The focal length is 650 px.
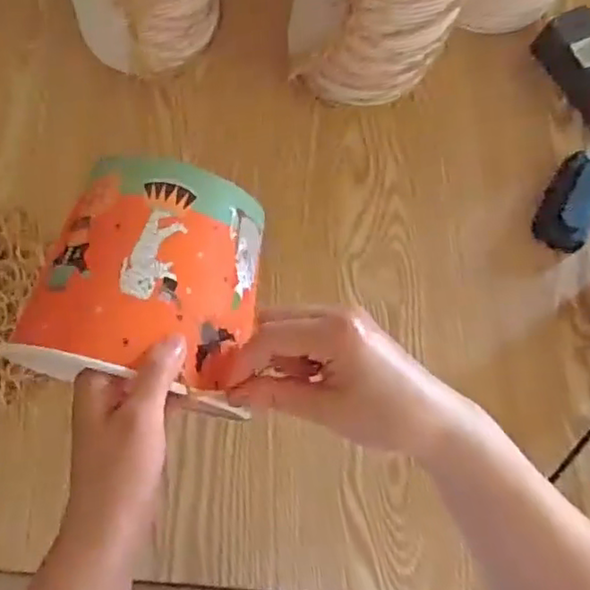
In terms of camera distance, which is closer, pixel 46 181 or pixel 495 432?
pixel 495 432

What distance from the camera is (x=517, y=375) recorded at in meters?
0.68

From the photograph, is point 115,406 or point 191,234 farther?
point 191,234

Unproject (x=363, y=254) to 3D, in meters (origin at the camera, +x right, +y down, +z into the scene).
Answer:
(0.066, -0.046, 0.692)

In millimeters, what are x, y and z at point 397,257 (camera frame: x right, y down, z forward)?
(100, -43, 696)

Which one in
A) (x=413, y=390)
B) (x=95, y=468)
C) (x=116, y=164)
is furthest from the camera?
(x=116, y=164)

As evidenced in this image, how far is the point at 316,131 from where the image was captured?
71.0 cm

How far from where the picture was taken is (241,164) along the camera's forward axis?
69.5 cm

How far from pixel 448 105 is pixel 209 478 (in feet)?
1.56

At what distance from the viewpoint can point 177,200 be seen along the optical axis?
1.247 ft

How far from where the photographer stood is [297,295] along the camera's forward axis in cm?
66.9

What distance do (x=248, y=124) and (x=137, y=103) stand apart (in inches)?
5.09

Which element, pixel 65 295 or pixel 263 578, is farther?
pixel 263 578

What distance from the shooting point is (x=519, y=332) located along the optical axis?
0.69 meters

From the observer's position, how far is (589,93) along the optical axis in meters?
0.75

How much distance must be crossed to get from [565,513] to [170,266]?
0.25m

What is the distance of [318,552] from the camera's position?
2.044 feet

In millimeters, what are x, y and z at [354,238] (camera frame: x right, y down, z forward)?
(56, -63, 695)

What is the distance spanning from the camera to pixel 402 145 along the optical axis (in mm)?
725

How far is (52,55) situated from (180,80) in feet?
0.51

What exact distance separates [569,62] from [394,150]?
0.22 m

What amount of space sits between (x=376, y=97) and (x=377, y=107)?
0.47 inches

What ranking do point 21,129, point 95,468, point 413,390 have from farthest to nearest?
point 21,129, point 413,390, point 95,468
